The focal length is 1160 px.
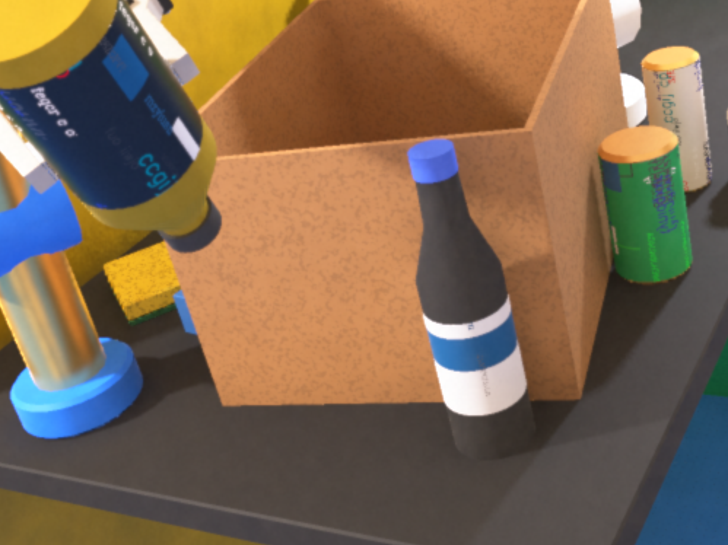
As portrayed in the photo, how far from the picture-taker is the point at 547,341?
841 millimetres

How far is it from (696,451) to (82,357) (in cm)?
124.7

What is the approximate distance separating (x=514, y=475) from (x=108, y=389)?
1.197ft

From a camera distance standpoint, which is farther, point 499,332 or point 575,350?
point 575,350

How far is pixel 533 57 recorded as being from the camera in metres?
1.15

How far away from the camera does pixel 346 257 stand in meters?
0.86

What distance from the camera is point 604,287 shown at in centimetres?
98.2

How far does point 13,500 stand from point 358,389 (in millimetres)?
482

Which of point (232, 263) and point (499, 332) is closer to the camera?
point (499, 332)

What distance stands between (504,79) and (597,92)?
0.18m

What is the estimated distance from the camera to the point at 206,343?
94.0 cm

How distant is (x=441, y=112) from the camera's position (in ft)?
3.97

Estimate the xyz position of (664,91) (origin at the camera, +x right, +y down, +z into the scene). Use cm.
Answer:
(27.8, -16.8, 105.3)

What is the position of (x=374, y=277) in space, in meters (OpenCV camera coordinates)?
(0.008, 0.004, 0.858)

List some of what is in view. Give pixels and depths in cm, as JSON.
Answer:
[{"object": "bottle", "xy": [467, 315], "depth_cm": 76.6}, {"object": "can", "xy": [680, 108], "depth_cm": 105.8}]

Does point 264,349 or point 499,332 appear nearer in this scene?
point 499,332

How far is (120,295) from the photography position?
1143 mm

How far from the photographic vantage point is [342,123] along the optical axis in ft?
4.02
